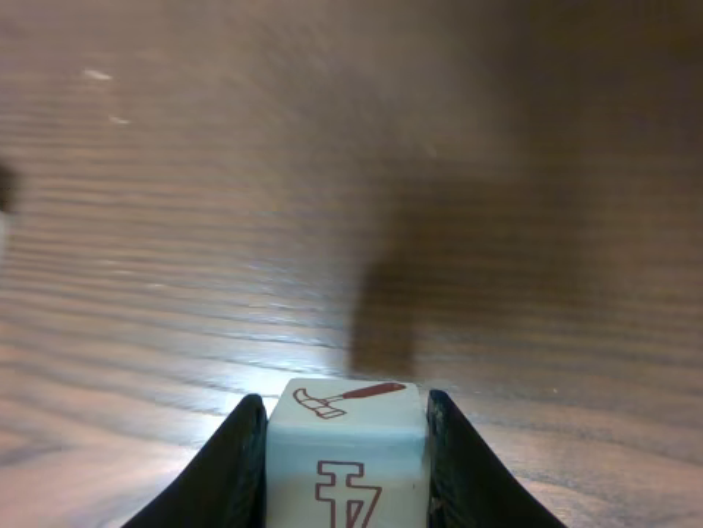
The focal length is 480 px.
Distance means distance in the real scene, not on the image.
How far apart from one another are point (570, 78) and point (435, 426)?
0.376ft

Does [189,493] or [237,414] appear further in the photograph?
[237,414]

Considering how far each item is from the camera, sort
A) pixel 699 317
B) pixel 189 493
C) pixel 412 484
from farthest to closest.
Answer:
pixel 699 317 → pixel 412 484 → pixel 189 493

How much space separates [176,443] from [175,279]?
5.4 centimetres

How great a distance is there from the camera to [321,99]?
152 mm

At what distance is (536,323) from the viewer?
14.3cm

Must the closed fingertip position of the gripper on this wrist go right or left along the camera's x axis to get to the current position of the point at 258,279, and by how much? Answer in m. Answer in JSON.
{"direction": "left", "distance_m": 0.027}

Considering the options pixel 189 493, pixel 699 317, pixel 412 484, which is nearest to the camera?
pixel 189 493

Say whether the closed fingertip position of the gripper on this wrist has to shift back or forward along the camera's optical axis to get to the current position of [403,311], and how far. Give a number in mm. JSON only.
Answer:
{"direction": "forward", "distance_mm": 53}

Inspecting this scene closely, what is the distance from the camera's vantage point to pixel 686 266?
0.14m

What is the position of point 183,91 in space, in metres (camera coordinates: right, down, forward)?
(-0.056, -0.058, 0.157)

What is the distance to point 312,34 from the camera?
0.500 ft

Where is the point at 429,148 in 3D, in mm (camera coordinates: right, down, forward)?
(24, -36, 148)

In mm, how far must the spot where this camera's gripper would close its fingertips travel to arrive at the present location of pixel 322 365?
55

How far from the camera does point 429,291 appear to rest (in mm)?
147

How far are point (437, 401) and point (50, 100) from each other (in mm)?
164

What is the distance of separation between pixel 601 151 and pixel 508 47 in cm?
4.2

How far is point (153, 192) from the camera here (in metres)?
0.16

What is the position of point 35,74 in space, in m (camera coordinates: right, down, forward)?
(-0.112, -0.067, 0.163)

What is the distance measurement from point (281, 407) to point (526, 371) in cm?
8.4

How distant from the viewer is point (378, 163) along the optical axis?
0.15m

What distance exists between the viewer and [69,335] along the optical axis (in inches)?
6.28

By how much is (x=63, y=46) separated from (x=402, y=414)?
0.17 m

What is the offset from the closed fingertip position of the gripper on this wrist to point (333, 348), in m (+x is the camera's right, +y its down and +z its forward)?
(-0.003, -0.008, 0.055)

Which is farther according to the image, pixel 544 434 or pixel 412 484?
pixel 544 434

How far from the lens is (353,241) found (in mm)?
150

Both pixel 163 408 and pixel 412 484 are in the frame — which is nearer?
pixel 412 484
